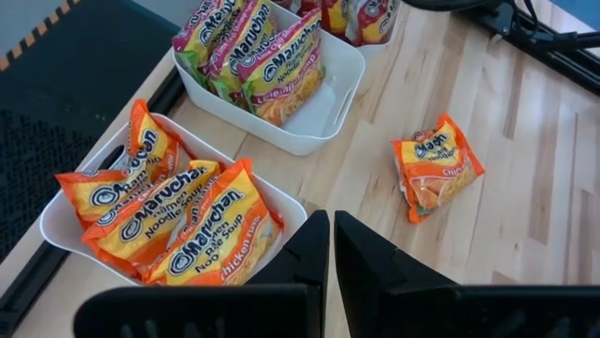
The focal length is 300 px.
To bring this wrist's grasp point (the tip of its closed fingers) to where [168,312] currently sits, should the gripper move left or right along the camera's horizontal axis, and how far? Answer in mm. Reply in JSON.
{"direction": "left", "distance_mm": 26}

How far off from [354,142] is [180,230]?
0.264m

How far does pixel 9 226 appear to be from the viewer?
51.6cm

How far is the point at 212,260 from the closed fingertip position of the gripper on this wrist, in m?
0.190

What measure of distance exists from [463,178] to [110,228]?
42.0cm

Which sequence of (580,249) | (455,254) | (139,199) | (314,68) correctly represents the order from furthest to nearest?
(580,249) → (455,254) → (314,68) → (139,199)

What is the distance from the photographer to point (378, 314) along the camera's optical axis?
61 millimetres

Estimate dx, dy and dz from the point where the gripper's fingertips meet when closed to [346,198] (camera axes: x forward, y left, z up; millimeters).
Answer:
(296, -48, -16)

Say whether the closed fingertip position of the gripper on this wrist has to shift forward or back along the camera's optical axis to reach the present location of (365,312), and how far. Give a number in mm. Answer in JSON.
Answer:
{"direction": "back", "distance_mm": 39}

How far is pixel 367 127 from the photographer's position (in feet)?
1.469

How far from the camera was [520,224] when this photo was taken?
46.8 cm

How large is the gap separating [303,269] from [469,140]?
0.512 meters

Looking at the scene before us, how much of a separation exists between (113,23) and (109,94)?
79.6 centimetres

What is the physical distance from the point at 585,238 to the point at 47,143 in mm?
966

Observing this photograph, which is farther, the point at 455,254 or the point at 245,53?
the point at 455,254

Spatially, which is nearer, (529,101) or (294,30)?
(294,30)

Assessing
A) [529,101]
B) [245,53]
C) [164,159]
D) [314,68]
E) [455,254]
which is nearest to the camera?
[164,159]

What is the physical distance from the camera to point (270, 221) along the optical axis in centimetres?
31.5

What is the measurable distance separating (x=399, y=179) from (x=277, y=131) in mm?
193

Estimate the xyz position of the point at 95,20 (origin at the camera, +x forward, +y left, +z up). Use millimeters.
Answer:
(1196, 829, 604)

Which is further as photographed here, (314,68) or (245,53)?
(314,68)

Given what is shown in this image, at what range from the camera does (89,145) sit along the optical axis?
587 millimetres

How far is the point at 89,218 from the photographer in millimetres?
250

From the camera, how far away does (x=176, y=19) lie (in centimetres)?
130.8

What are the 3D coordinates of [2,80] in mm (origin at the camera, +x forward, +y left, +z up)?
(581, 580, 177)

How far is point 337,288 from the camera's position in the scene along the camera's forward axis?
366mm

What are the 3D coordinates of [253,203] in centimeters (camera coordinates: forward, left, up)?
(29.4, 4.8, -3.0)
